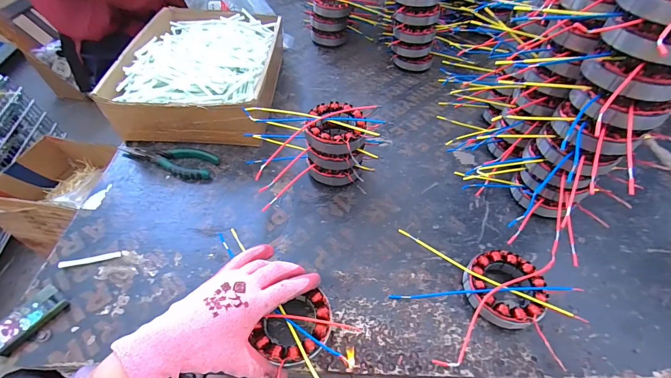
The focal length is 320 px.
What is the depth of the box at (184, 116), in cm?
59.5
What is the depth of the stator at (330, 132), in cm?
45.1
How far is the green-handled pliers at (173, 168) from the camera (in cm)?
50.4
